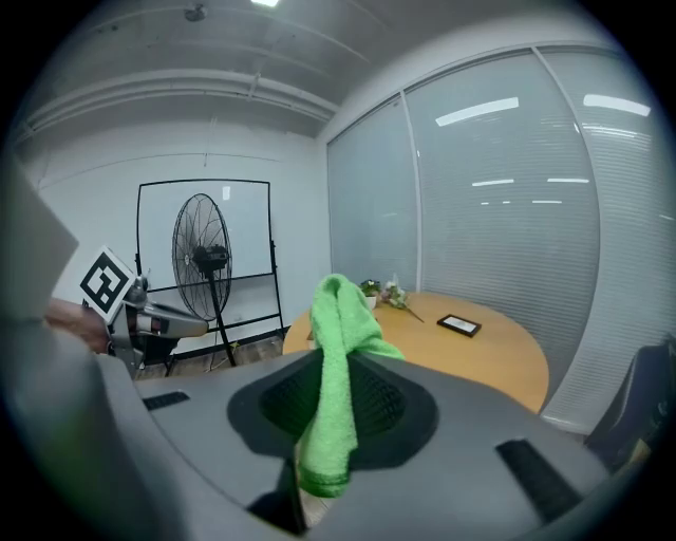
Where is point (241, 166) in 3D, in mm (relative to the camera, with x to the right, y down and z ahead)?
(-1108, -1185, 1426)

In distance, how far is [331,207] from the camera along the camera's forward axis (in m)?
1.819

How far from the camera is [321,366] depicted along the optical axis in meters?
0.098

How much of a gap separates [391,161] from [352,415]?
4.893ft

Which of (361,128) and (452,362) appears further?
(361,128)

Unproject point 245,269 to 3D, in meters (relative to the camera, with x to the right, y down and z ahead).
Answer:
(-0.873, -0.020, 1.345)

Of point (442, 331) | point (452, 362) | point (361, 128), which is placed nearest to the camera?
point (452, 362)

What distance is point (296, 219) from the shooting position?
1.830 metres

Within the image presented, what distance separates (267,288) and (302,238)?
72.7 cm

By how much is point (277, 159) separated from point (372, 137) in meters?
1.162

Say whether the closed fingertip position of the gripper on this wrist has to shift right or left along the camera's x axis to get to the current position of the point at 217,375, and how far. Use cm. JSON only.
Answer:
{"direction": "left", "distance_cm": 4.9}

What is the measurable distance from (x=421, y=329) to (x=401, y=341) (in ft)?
0.414

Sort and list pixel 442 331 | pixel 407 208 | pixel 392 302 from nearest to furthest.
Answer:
pixel 442 331 < pixel 392 302 < pixel 407 208

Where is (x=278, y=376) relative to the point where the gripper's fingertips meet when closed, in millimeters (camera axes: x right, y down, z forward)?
(-22, -5, -43)

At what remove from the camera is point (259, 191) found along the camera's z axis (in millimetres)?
1331

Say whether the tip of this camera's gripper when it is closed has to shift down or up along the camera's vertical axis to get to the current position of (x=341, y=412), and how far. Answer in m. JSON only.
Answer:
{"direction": "down", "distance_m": 0.045}

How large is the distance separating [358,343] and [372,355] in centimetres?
1.3

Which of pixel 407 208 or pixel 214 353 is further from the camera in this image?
pixel 214 353

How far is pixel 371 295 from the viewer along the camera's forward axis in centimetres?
76.3

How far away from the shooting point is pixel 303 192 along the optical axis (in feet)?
6.101

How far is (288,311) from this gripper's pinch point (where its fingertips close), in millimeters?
1942

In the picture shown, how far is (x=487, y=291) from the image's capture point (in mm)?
723

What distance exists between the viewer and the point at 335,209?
69.18 inches

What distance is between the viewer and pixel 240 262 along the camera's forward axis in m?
1.313

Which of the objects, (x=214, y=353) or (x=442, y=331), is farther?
(x=214, y=353)

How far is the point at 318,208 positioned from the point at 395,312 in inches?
66.08

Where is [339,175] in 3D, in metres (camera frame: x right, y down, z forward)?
(-0.008, -1.081, 1.634)
